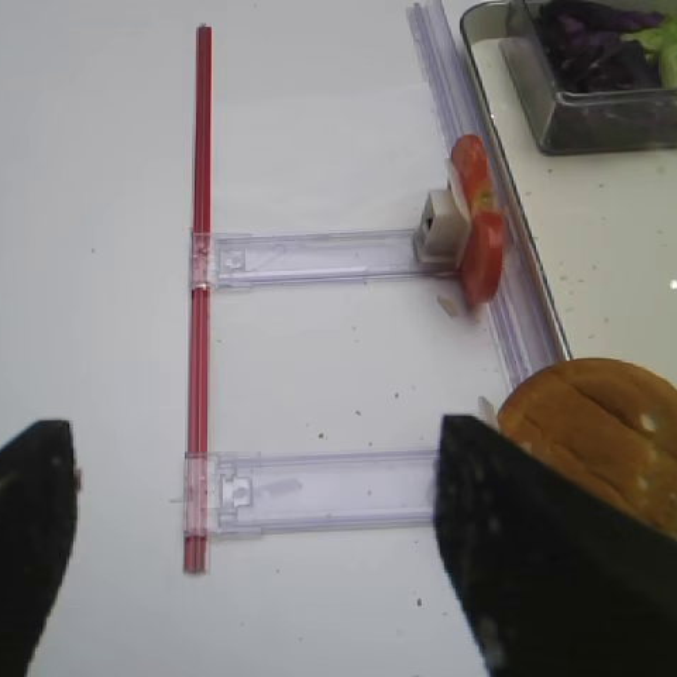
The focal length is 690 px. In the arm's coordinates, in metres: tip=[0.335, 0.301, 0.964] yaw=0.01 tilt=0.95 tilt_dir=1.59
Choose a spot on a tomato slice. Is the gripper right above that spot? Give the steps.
Tomato slice: pixel (483, 257)
Spot straight below the gripper: (256, 641)
Error right in the image ≈ 0.116 m
Error up in the image ≈ 0.165 m
Image right, in the arm's axes = (cos(yaw), sin(yaw)) = (cos(0.01), sin(0.01)) = (1.000, 0.010)
Image up, in the arm's axes = (-sin(yaw), cos(yaw)) = (-0.010, 1.000)
Move = error right × image right + error up × image up = 0.116 × (1.000, 0.010) + 0.165 × (-0.010, 1.000) = (0.114, 0.166) m
New position = tip + move = (0.335, 0.301) + (0.114, 0.166) = (0.449, 0.467) m
Length of the move = √(0.114² + 0.166²) = 0.201 m
Lined up (within 0.02 m)? 0.201 ≥ 0.02, so no
